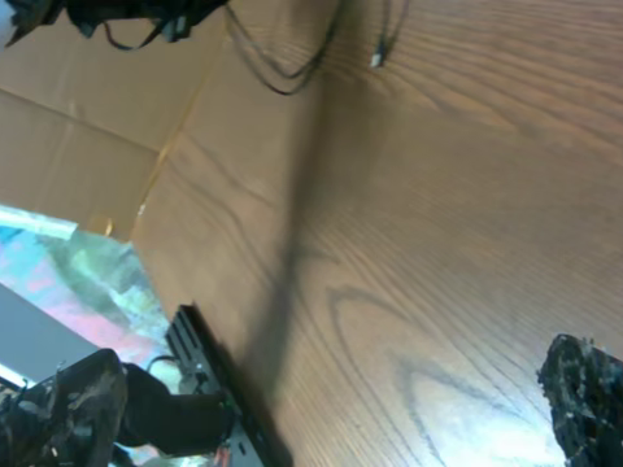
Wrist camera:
depth reading for the surface at (30, 151) = 0.76 m
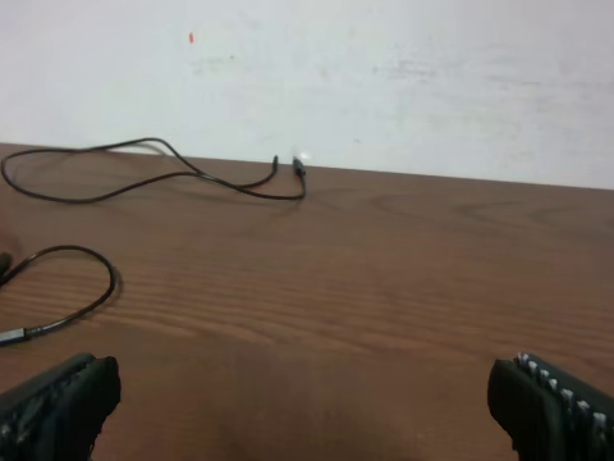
depth reading for the surface at (302, 410) = 0.27 m
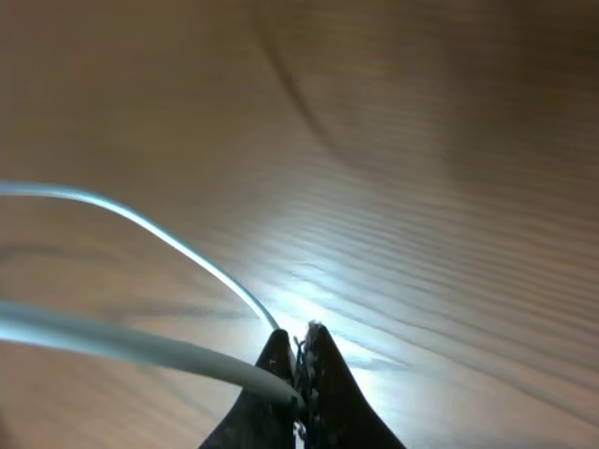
depth reading for the surface at (406, 344) = 0.20 m
